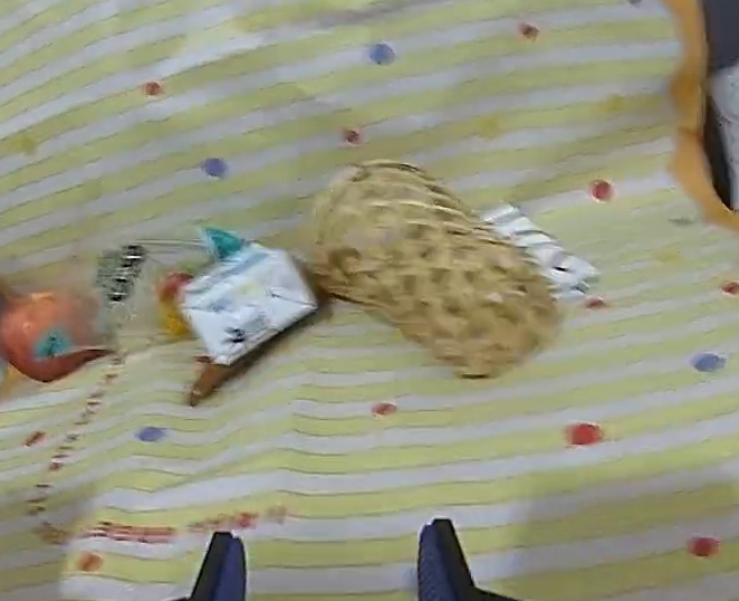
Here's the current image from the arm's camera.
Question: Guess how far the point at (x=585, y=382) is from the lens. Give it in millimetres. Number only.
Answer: 319

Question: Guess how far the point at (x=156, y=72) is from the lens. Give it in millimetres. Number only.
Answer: 436

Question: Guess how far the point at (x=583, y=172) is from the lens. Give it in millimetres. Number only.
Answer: 482

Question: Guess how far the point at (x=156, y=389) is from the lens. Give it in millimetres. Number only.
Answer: 401

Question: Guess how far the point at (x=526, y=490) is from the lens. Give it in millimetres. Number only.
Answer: 264

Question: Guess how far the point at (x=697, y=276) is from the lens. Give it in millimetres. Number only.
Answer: 374

